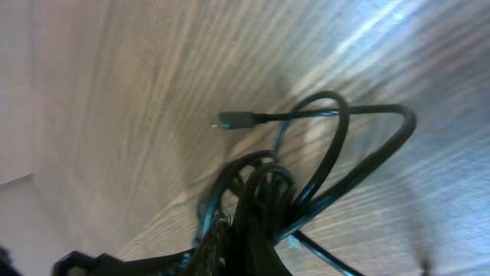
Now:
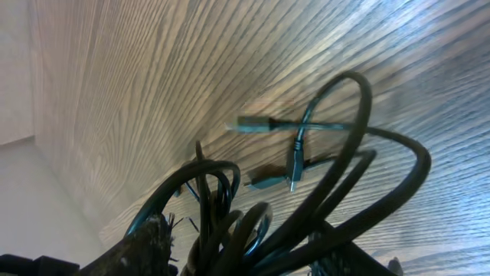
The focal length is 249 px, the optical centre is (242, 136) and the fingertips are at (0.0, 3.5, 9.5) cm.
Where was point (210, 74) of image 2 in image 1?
[204, 111]
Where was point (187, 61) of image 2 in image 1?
[183, 100]
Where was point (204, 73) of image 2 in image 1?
[199, 111]
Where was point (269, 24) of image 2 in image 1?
[257, 66]
